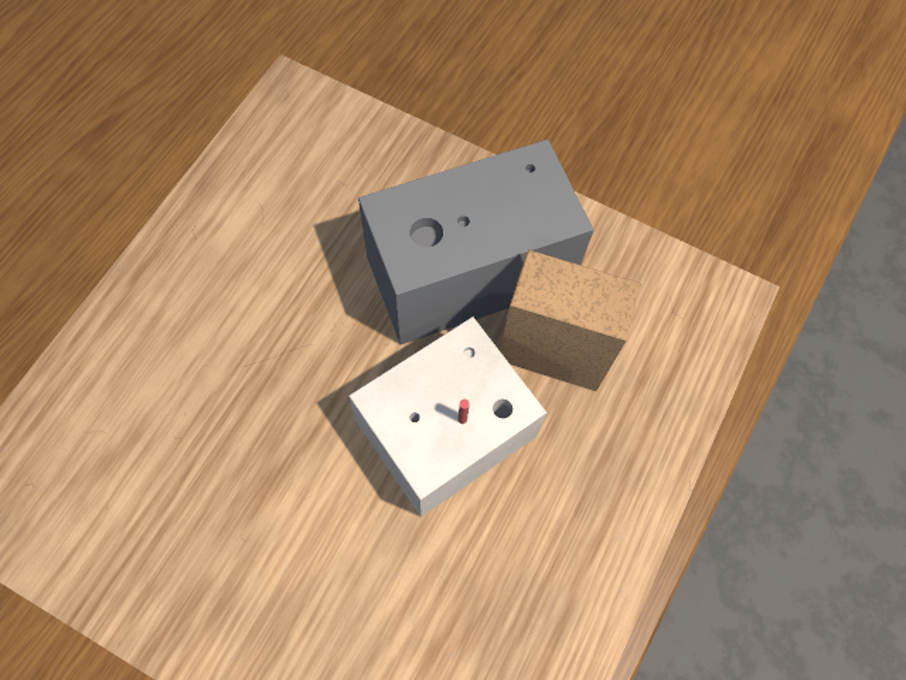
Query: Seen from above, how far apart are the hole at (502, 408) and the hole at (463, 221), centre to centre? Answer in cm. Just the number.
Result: 10.9
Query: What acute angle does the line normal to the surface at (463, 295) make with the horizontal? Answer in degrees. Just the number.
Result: 0
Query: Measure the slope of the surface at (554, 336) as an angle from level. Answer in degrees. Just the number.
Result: 90
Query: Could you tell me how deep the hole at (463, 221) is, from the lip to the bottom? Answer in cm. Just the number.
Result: 0.6
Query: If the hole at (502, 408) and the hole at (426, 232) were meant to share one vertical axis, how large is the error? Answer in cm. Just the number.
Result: 10.8
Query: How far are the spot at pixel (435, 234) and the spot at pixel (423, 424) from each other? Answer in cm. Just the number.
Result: 11.4
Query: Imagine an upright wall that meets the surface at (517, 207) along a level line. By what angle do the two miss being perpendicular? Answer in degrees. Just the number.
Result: 0
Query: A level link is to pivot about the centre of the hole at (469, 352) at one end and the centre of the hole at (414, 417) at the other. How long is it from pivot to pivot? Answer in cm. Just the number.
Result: 5.0
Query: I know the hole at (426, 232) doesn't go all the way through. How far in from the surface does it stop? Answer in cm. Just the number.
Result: 1.0
